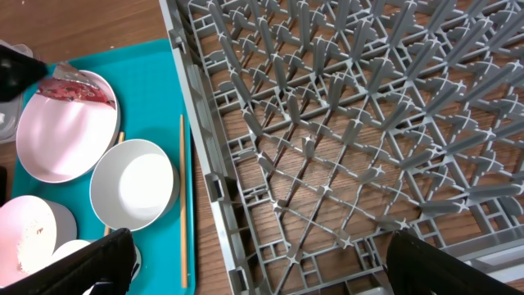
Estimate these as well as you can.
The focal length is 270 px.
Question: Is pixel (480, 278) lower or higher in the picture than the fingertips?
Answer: lower

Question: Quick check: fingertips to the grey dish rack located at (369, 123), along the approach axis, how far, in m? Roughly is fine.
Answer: 0.26m

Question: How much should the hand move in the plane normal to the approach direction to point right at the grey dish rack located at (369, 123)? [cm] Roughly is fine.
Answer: right: 14cm / down: 4cm

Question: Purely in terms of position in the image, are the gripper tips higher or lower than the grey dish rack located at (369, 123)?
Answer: lower

